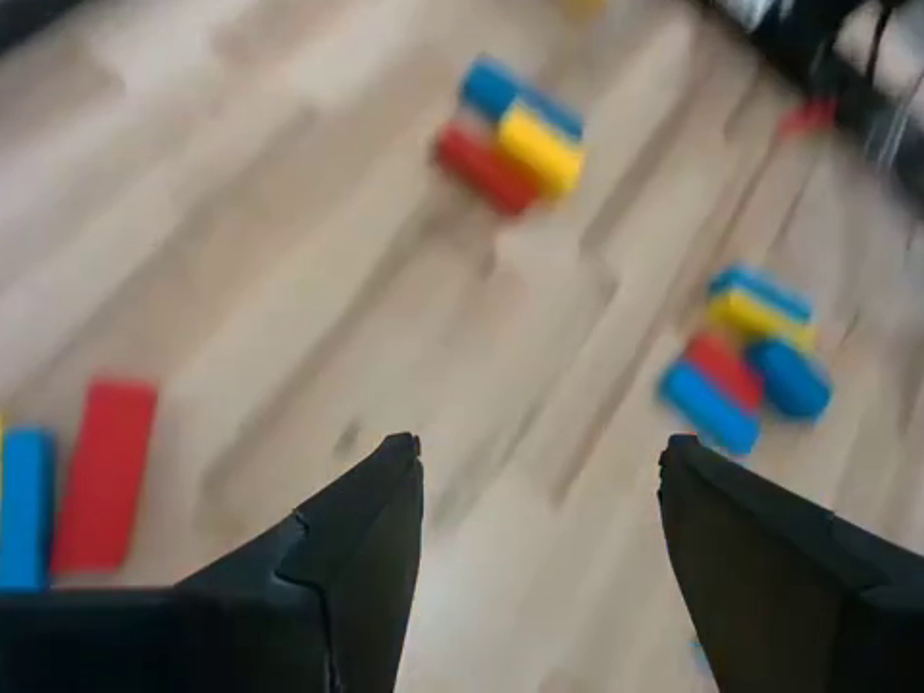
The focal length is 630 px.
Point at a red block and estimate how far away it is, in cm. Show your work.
Location: (120, 410)
Opposite edges: (85, 571), (123, 382)
Apparent span = sqrt((123 - 85)^2 + (571 - 382)^2) = 193 px
Physical span: about 8.9 cm
Distance = focal length * physical span / apparent span = 630 * 8.9 / 193 = 29.1 cm
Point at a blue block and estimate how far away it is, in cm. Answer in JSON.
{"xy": [25, 526], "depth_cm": 27.2}
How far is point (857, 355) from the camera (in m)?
0.502
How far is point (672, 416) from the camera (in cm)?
42.9
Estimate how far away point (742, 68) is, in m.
0.542
